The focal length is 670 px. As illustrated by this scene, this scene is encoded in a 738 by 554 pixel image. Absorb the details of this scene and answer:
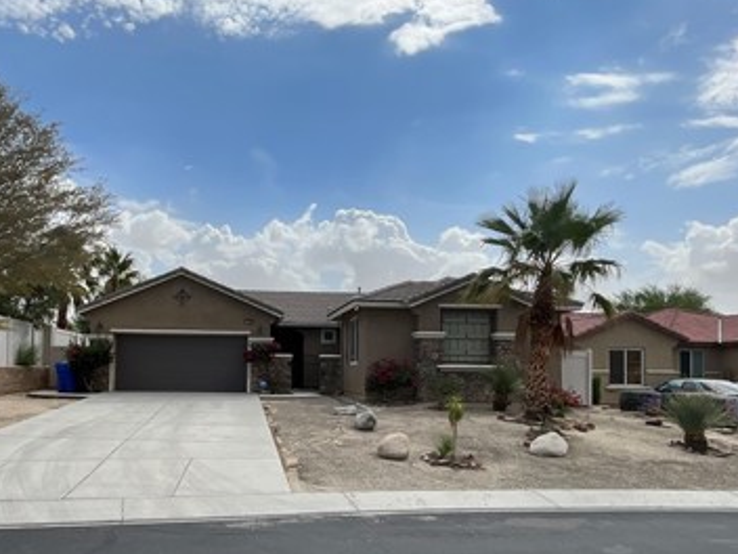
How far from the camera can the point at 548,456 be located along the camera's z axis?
521 inches

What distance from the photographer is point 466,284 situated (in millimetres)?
22387

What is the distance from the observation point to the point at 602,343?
31829mm

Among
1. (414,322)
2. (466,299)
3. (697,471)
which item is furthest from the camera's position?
(414,322)

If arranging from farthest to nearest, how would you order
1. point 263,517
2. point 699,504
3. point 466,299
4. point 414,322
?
1. point 414,322
2. point 466,299
3. point 699,504
4. point 263,517

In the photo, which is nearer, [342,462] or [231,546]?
[231,546]

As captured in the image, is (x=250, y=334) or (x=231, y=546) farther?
(x=250, y=334)

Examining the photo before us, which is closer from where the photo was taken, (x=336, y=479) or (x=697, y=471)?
(x=336, y=479)

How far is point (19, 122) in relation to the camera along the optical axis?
486 inches

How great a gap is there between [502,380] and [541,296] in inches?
128

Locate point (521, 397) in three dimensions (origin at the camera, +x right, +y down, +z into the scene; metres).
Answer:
(4.45, 3.68, 20.65)

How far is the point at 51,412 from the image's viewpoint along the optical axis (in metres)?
17.7

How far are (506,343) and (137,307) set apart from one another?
13910 millimetres

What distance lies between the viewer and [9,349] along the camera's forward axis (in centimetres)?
2511

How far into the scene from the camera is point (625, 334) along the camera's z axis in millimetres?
32115

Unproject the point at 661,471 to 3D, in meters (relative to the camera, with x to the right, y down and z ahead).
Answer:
(5.17, 3.53, 12.57)

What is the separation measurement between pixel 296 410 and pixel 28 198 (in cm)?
988

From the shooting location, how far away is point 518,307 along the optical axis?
22.8 m

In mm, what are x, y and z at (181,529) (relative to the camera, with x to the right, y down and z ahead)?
(-2111, 2855, 7146)

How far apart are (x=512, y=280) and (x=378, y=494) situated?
9908mm

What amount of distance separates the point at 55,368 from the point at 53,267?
1508 cm

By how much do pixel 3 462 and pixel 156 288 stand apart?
1592 cm

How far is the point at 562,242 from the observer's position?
690 inches
